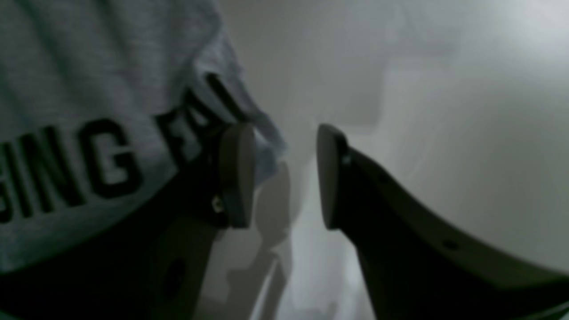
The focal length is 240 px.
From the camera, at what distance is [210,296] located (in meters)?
0.167

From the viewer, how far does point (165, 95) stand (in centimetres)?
12.9

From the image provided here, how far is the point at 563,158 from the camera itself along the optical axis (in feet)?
0.503

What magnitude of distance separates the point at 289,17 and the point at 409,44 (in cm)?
7.0

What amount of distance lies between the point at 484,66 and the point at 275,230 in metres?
0.160

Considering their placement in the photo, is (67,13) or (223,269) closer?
(67,13)

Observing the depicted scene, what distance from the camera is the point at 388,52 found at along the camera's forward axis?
138 millimetres

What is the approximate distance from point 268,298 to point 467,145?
163mm

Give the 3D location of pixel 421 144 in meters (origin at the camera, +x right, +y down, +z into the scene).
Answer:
(0.083, -0.010, 0.149)

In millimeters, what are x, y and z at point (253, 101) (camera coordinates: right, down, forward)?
(-18, -34, 141)

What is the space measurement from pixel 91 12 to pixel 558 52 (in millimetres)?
264

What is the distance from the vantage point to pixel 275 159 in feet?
0.487

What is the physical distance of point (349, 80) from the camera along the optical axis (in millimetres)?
141

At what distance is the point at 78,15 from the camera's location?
0.124m

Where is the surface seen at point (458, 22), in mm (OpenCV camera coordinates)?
(98, -78, 137)

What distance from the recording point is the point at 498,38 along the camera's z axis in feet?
0.455

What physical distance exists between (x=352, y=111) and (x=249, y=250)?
10.9cm

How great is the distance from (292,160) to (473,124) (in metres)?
0.112

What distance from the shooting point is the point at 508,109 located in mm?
146
